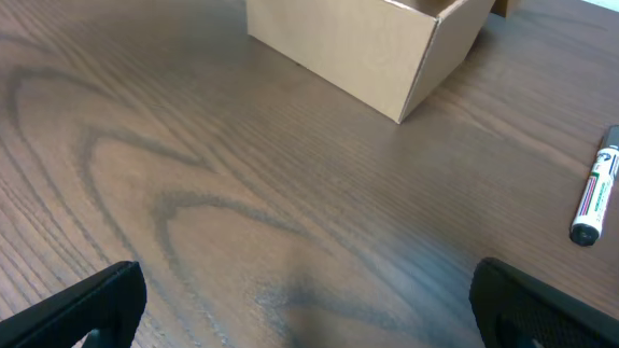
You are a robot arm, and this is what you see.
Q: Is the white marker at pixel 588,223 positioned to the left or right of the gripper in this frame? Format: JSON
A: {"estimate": "right"}
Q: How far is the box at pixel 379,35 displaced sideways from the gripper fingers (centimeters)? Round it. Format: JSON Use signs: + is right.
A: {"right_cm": 6}
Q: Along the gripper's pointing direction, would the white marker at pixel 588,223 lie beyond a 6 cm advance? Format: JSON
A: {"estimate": true}
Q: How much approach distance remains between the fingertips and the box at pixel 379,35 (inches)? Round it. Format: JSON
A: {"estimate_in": 8}
